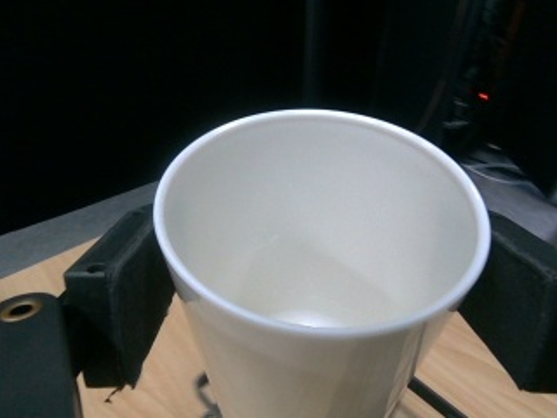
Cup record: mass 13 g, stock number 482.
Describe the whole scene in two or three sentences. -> An empty white cup sits between two black gripper fingers, seen from above at an angle. Below it is a light wood-coloured surface with a dark cable partly visible. The background is mostly black, with a small red light at the upper right.
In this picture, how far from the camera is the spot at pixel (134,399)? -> 29.2 centimeters
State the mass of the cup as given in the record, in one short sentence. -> The cup's mass is 13 g.
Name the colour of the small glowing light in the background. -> Red.
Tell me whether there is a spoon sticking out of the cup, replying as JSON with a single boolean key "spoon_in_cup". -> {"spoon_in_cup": false}
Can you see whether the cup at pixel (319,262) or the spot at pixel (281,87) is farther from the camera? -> The spot at pixel (281,87)
